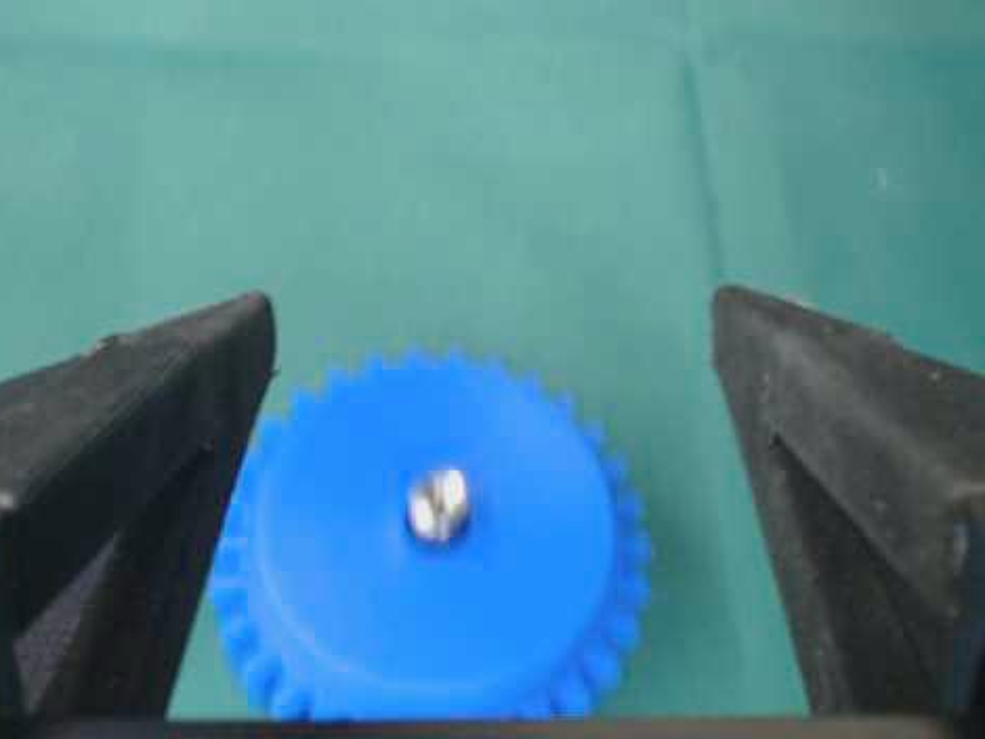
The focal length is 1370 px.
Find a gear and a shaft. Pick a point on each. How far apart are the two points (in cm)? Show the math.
Gear: at (339, 582), depth ≈ 25.5 cm
Shaft: at (437, 507), depth ≈ 26.1 cm
Difference in the image plane ≈ 2.2 cm
Depth difference = 26.1 - 25.5 = 0.6 cm
Distance = √(difference in the image plane² + depth difference²) = √(2.2² + 0.6²) = 2.3 cm
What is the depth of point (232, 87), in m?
0.357
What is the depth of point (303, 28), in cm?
36.6
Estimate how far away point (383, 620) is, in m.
0.252
